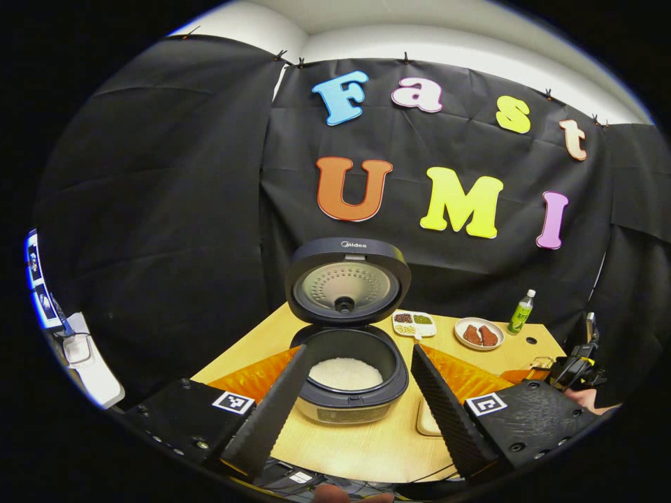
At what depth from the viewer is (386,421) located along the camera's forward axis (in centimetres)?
30.7

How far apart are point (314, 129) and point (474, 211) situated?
775 millimetres

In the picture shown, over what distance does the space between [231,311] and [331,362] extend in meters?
0.670

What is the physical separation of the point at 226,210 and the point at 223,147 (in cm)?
29.8

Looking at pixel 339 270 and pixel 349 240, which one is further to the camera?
pixel 339 270

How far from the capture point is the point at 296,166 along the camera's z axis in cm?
87.9

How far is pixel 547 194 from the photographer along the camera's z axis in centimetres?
58.1

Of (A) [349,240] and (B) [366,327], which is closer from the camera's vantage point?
(A) [349,240]

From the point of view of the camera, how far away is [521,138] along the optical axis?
1.893ft

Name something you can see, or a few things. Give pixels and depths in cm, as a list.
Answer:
- rice cooker (342, 396): 27.7 cm

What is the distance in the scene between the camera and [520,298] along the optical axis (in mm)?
682

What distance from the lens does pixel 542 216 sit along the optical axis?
0.611 metres

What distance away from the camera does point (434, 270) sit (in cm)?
83.3

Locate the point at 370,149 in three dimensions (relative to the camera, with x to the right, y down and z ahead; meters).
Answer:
(0.124, -0.465, 0.798)

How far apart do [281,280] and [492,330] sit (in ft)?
3.025

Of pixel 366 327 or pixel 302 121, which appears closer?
pixel 366 327

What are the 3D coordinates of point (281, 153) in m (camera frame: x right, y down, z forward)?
(-0.251, -0.481, 0.869)

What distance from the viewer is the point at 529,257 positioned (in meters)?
0.663
